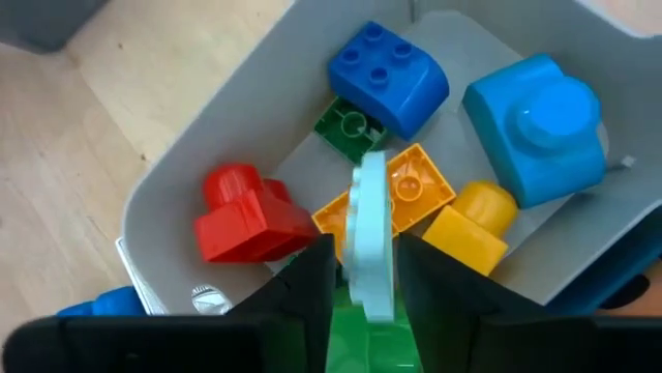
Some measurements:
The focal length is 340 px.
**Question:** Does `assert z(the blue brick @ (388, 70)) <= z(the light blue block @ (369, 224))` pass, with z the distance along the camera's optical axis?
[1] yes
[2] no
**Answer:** [2] no

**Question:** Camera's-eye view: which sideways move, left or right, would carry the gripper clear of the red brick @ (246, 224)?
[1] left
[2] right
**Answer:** [2] right

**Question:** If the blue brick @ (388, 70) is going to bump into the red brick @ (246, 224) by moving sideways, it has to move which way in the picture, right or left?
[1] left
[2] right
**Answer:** [1] left

